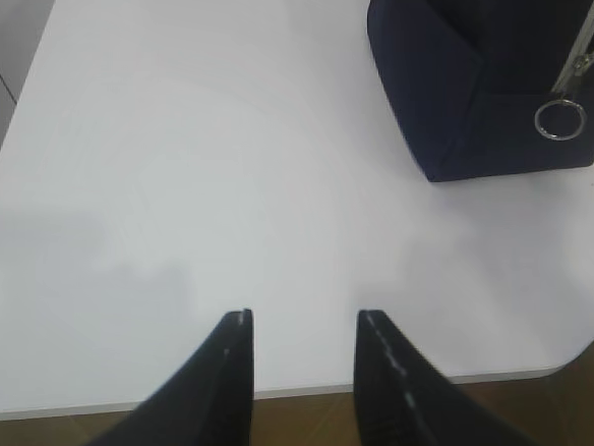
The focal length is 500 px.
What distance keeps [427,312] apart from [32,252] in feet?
0.941

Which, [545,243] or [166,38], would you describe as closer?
[545,243]

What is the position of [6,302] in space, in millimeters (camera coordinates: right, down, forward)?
(-198, 54, 345)

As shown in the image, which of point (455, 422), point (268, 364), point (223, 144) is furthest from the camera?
point (223, 144)

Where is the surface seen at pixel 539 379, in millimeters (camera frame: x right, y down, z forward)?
(155, 100, 325)

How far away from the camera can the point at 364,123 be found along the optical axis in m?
0.451

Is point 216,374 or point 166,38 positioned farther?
point 166,38

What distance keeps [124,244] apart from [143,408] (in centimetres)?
31.4

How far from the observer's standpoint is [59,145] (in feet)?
1.410

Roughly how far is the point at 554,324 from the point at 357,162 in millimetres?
190

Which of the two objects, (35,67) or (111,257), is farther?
(35,67)

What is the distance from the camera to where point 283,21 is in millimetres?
538

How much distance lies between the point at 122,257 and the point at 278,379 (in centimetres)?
14.6

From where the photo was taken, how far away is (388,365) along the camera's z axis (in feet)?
0.297

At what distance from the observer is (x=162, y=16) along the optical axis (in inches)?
21.23

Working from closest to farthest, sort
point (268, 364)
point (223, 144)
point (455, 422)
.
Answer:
point (455, 422) < point (268, 364) < point (223, 144)

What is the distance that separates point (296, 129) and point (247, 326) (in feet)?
1.159

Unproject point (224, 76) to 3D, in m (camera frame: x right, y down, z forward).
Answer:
(-0.071, -0.142, 0.485)

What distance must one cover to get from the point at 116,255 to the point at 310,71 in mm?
257

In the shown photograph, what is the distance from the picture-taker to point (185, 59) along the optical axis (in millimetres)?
499

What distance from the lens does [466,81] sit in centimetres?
33.4

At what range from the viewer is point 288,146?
1.423 ft

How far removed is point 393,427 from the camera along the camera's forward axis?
84 mm
